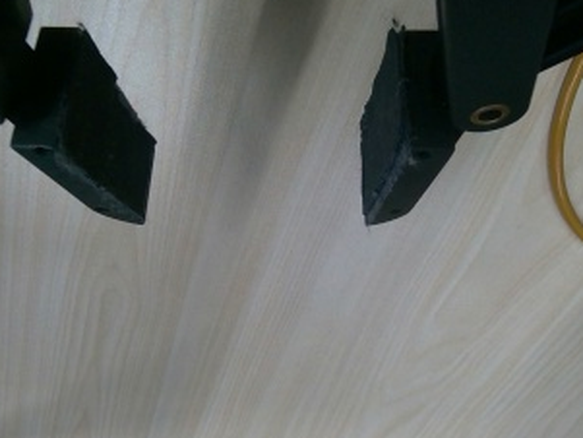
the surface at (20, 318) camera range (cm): 21.9
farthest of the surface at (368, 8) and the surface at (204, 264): surface at (204, 264)
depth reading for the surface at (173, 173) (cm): 18.0
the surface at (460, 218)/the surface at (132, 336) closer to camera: surface at (460, 218)
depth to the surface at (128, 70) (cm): 16.0
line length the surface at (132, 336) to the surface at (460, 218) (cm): 17.6
